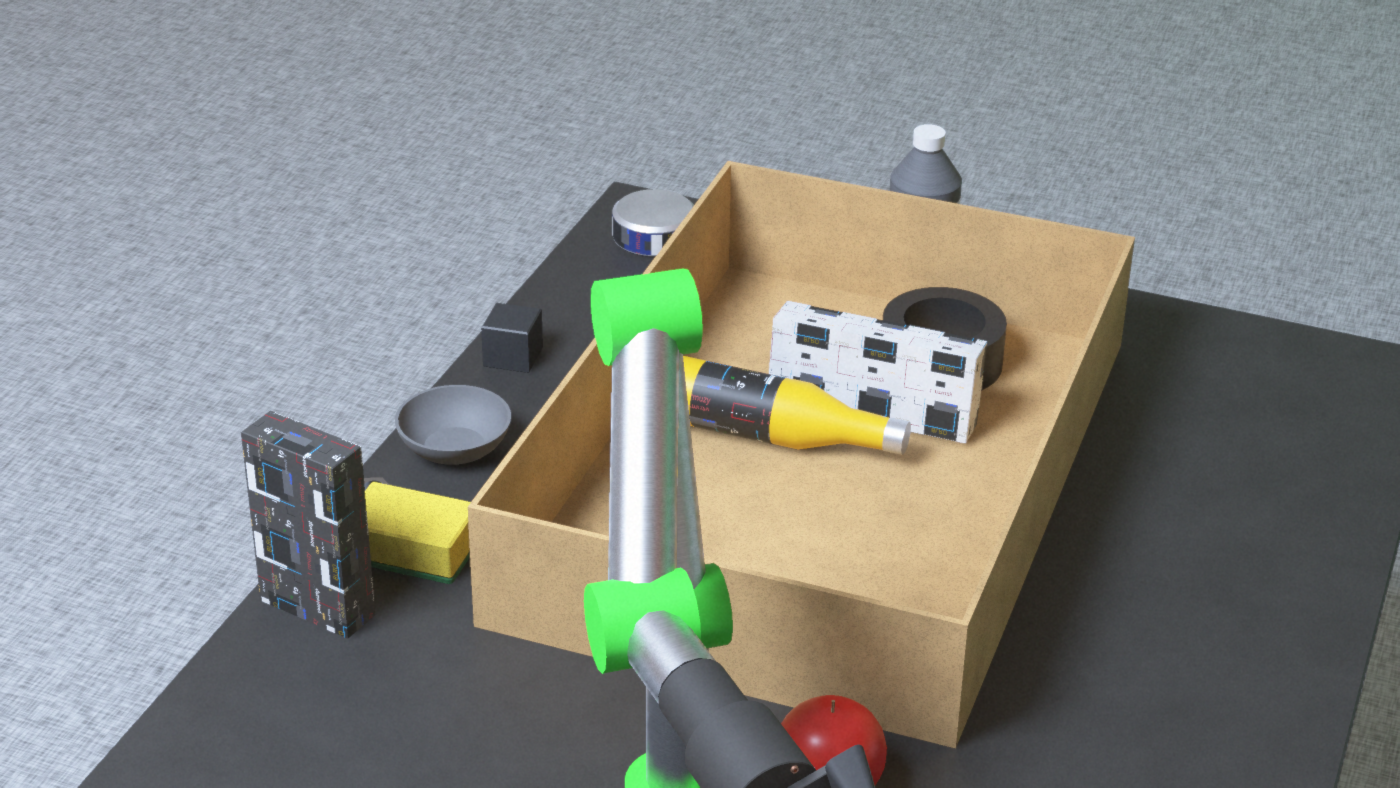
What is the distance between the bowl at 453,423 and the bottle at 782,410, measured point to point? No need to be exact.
Close to 1 foot.
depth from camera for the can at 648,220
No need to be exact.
The can at 648,220 sits about 8 feet away.
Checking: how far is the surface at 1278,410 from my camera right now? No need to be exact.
About 7 feet.
